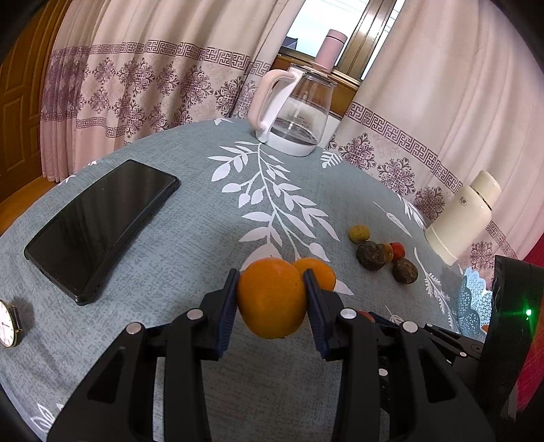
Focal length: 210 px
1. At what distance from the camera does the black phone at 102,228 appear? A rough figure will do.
12 cm
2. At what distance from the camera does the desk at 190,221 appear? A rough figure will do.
18 cm
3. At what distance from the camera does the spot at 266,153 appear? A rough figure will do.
37 cm
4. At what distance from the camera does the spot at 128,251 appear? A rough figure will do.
13 cm
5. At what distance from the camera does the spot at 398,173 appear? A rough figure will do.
56 cm
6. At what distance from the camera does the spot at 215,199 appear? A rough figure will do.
22 cm
